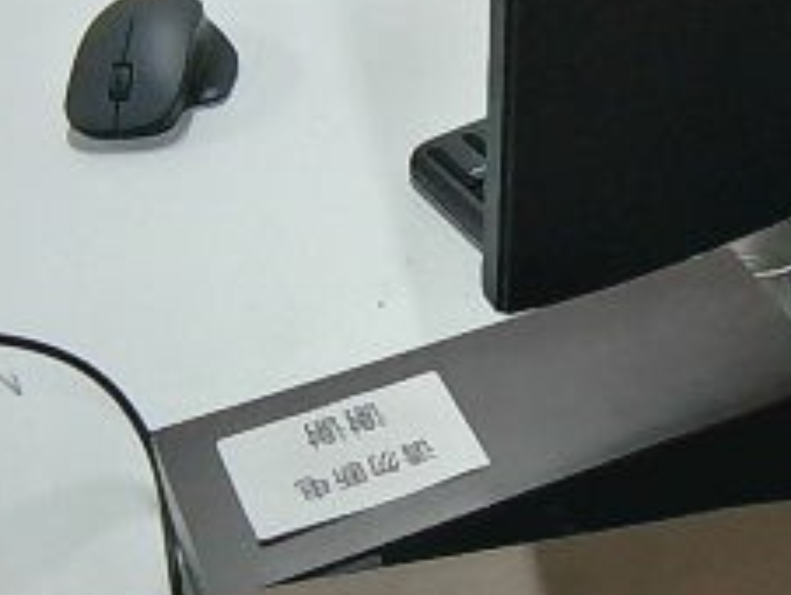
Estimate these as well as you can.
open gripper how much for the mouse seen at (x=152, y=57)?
Approx. 85 millimetres
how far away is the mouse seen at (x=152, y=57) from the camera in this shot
Approx. 778 millimetres
